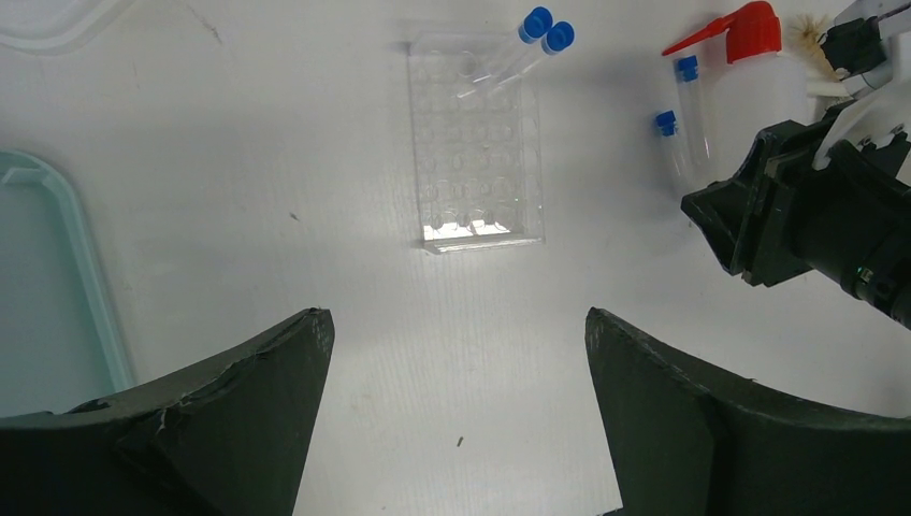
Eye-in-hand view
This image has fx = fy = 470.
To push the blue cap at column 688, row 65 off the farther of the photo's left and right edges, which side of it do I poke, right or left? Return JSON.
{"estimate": "right"}
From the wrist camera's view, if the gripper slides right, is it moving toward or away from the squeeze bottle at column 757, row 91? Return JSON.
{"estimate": "toward"}
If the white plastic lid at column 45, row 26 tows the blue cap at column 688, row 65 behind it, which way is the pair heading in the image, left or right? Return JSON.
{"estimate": "left"}
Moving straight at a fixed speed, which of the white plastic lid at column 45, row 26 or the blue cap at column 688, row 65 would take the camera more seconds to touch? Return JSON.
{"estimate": "the blue cap"}
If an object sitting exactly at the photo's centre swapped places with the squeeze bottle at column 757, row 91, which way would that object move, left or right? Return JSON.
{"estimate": "right"}
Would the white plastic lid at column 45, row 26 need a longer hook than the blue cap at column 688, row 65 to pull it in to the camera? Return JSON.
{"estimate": "no"}
